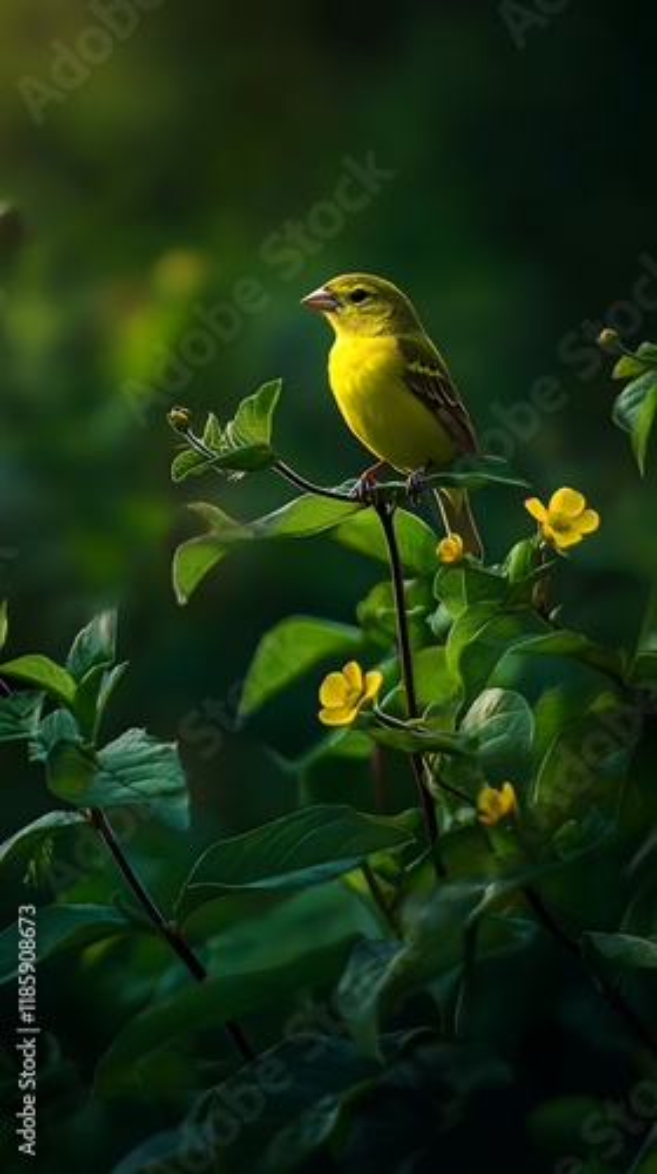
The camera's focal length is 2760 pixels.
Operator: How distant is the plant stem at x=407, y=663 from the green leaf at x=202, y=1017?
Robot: 0.14 m
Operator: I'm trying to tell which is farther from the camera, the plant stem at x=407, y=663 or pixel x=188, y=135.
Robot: pixel x=188, y=135
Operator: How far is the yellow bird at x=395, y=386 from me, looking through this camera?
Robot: 1.18 m
